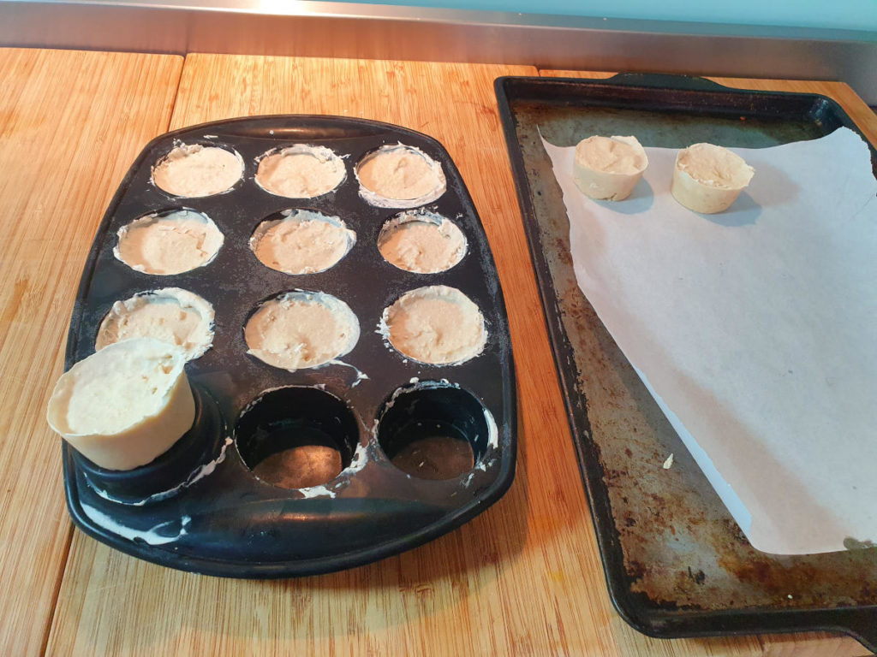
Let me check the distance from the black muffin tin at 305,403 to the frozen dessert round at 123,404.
11.2 centimeters
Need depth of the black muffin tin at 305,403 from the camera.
45.3 centimeters
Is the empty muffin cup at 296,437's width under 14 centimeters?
Yes
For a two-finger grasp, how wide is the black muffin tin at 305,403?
26.0 centimeters
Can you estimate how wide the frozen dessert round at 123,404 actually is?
6.7 centimeters
